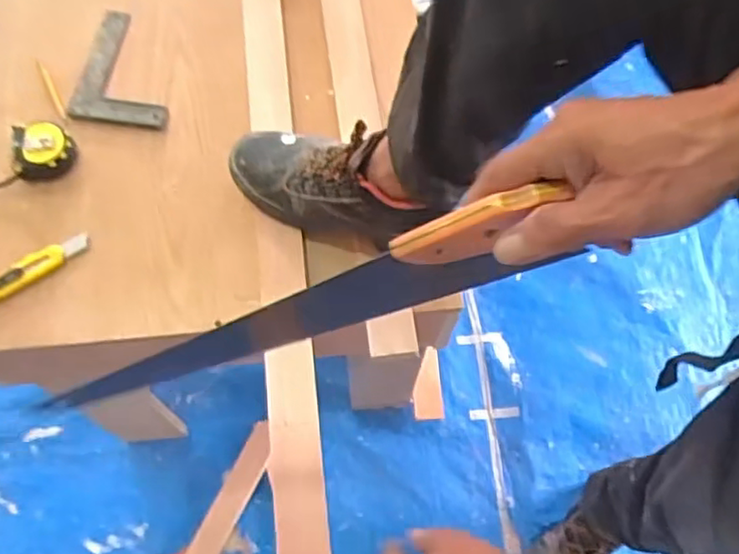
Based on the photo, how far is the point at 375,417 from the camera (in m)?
1.351

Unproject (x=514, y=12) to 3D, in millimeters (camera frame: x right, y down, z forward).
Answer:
(96, -176, 438)

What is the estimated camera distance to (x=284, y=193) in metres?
0.744

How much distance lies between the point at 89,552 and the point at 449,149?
3.557ft

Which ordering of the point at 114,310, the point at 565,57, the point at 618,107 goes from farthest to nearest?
the point at 114,310 > the point at 565,57 > the point at 618,107

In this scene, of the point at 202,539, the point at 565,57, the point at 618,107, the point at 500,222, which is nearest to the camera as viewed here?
the point at 618,107

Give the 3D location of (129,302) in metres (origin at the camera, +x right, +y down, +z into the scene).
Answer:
(-0.278, 0.030, 0.770)

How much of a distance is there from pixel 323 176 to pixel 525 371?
2.740 ft

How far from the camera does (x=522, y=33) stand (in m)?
0.452

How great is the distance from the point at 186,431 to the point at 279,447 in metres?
0.698

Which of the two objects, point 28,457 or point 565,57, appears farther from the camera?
point 28,457

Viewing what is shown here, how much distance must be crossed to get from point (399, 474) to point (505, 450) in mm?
219

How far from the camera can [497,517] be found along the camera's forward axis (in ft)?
4.206

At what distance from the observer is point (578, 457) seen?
132.2 cm

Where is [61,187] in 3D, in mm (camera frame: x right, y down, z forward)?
(-372, -108, 804)

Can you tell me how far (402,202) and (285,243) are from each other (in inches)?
7.03

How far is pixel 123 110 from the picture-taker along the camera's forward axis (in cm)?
85.7

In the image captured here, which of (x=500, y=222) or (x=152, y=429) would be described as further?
(x=152, y=429)

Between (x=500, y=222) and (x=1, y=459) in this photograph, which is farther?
(x=1, y=459)

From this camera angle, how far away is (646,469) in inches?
37.69

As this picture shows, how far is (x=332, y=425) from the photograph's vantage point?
1.331 meters

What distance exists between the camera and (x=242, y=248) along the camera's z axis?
77.9cm

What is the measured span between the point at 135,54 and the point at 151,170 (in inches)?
7.74
